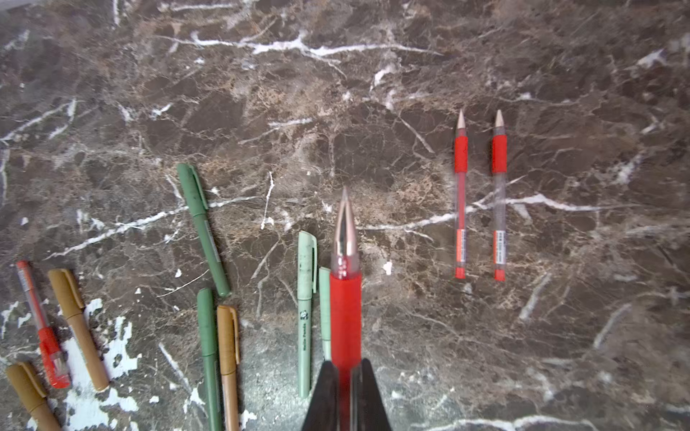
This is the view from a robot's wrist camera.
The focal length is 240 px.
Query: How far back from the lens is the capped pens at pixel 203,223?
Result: Its depth is about 9.6 in.
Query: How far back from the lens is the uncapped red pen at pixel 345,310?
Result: Its depth is about 3.1 in.
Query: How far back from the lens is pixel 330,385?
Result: Its depth is about 3.0 in.
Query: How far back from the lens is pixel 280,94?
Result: Its depth is about 10.0 in.
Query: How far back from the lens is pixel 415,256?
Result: Its depth is about 8.5 in.
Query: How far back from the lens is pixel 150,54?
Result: Its depth is about 11.4 in.
